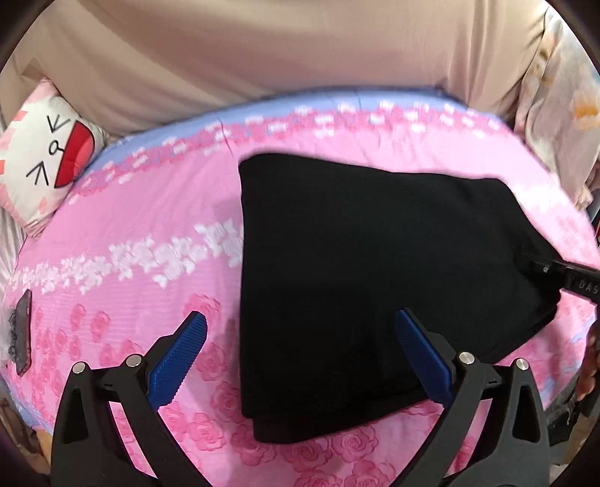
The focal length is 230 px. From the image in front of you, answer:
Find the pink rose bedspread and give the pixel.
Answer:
[131, 232]

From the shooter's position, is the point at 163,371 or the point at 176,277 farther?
the point at 176,277

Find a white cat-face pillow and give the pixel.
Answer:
(45, 150)

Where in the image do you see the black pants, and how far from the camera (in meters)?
(375, 277), 0.142 meters

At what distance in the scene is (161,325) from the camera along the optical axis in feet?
0.548

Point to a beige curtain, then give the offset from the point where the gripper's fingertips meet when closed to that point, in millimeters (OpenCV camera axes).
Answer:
(300, 48), offset (2, -392, 181)

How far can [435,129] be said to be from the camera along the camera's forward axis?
350mm

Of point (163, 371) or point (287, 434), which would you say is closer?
point (163, 371)

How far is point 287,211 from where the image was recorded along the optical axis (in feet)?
0.552

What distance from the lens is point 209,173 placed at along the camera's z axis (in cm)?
29.5

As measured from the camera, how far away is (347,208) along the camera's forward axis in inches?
6.76

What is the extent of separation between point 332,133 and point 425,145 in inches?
6.28

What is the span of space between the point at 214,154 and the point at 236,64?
206mm

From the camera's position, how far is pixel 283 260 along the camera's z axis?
0.154 meters

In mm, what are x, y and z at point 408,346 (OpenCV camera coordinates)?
(51, 48, 91)

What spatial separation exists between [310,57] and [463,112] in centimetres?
41.1

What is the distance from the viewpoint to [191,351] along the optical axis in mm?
92

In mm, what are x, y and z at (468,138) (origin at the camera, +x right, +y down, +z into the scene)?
(346, -214, 340)

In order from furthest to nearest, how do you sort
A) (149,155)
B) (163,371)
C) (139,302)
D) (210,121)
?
(210,121), (149,155), (139,302), (163,371)

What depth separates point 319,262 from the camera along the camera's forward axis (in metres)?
0.150

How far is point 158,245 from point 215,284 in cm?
9.6
